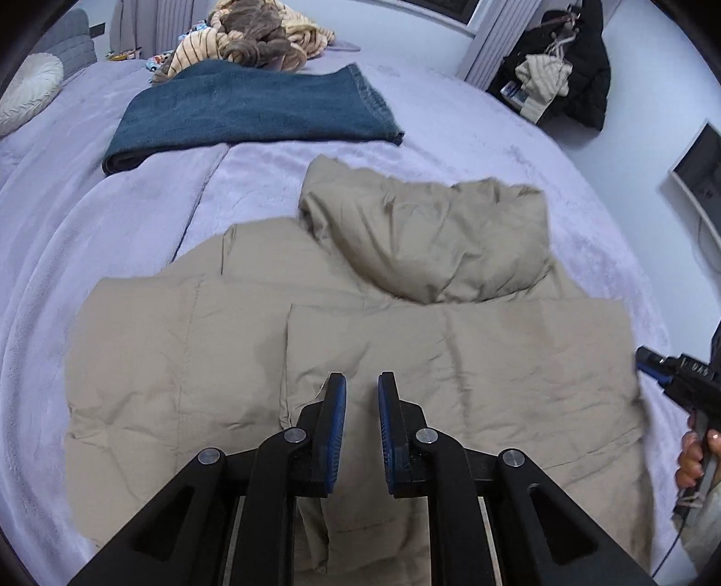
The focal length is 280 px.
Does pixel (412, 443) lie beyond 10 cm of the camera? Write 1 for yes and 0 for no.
0

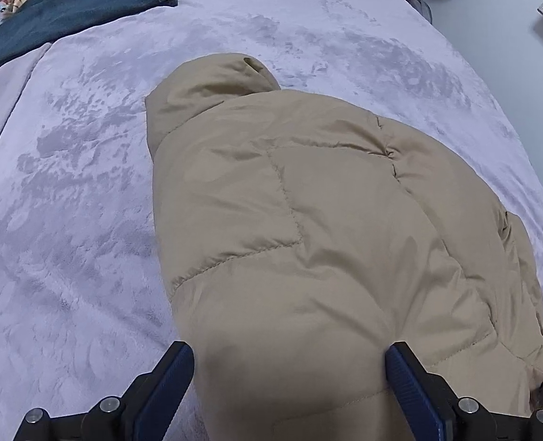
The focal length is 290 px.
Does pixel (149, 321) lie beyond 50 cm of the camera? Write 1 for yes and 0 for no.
0

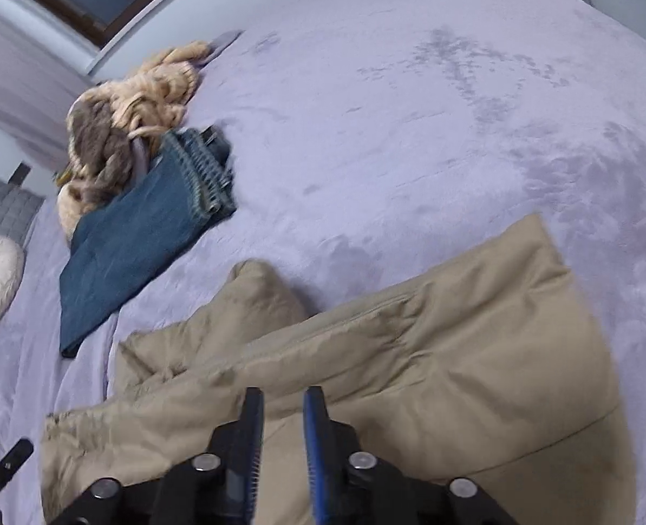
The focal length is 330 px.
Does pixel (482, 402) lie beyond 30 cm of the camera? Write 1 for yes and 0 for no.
0

